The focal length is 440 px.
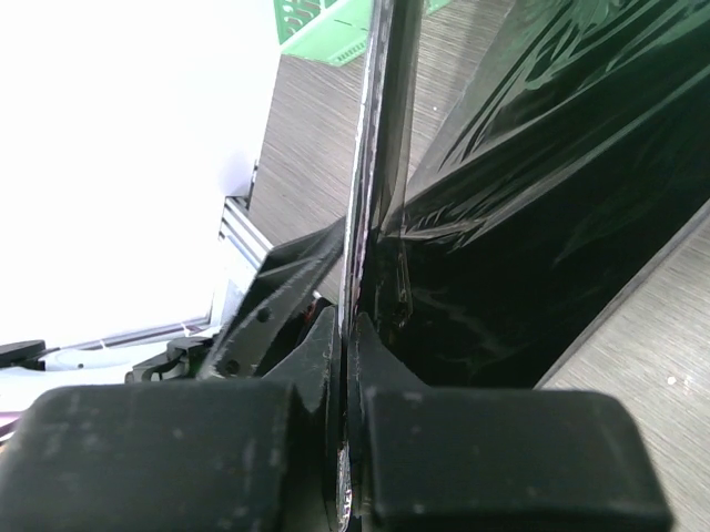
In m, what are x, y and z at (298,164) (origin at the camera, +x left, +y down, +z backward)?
(0.080, -0.141, -0.605)

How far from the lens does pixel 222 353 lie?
231mm

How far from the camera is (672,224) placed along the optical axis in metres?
0.301

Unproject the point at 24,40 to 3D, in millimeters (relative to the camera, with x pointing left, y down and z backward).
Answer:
(375, -255, -488)

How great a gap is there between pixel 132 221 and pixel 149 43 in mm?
270

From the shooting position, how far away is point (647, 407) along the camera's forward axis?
32.3cm

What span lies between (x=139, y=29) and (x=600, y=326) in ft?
2.040

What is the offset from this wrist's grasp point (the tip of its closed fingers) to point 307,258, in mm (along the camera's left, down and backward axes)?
(27, -22, -114)

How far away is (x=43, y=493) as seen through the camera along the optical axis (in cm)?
2.9

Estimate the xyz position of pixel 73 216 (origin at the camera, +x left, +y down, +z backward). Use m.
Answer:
(0.413, -0.072, -0.629)

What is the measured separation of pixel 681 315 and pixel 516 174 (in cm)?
15.4

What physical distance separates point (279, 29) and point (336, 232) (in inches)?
12.15

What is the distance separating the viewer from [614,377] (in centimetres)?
33.8

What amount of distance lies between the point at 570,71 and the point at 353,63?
26.0 cm

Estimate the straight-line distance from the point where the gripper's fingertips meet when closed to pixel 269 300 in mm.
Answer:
113

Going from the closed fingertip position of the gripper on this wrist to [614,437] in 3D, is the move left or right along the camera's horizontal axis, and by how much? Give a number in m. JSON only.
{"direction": "right", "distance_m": 0.022}

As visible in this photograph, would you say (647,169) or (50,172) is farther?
(50,172)

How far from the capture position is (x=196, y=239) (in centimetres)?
79.0

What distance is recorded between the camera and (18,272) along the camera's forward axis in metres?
0.623

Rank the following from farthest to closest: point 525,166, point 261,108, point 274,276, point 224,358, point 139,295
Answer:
point 139,295 → point 261,108 → point 525,166 → point 274,276 → point 224,358

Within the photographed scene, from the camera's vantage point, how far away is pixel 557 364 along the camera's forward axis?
36.1 cm

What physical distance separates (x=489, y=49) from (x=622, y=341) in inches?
10.46

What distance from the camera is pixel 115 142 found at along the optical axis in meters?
0.609

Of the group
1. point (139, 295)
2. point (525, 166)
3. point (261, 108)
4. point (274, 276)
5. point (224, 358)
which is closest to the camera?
point (224, 358)

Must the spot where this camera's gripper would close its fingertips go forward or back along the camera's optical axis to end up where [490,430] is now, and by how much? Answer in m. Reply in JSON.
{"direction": "back", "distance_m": 0.117}

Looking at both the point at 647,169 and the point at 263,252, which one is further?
the point at 263,252

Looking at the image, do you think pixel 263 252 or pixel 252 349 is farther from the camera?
pixel 263 252
